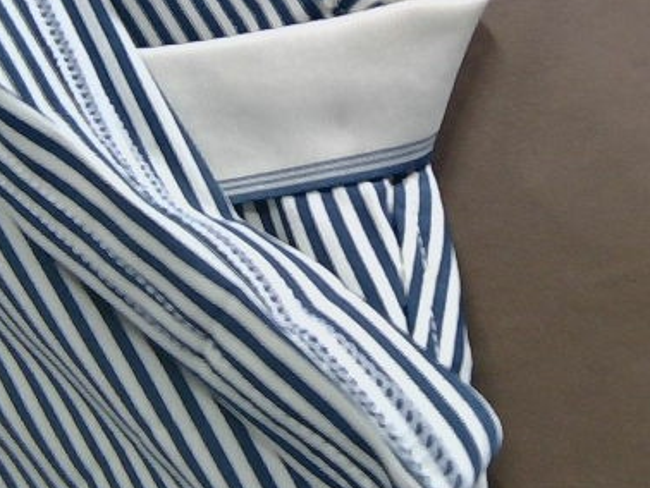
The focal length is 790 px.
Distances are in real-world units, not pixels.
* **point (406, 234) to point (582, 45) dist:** 63 millimeters
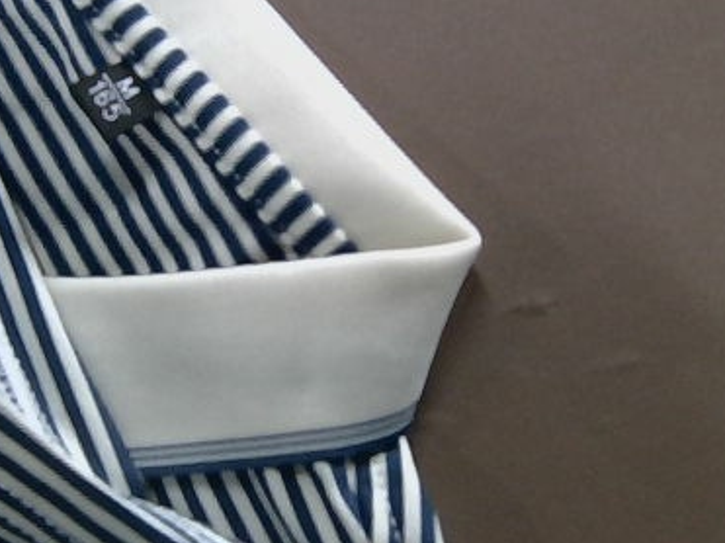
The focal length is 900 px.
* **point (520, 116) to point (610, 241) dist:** 31 millimeters
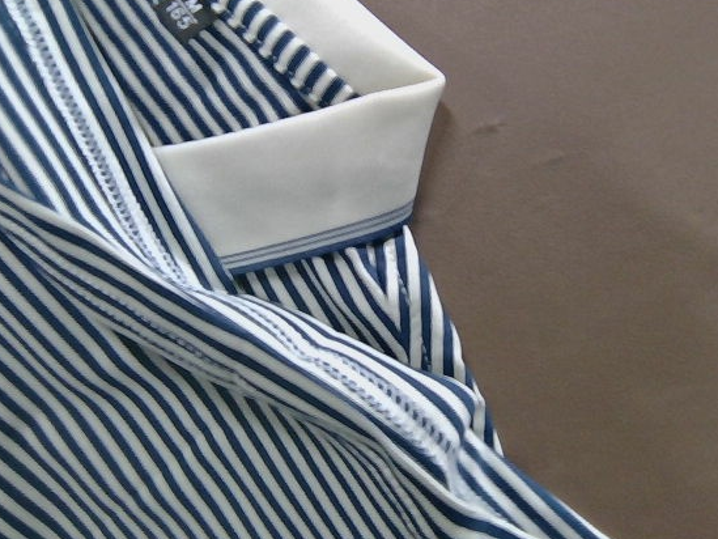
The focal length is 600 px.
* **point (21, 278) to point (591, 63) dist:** 182 millimeters
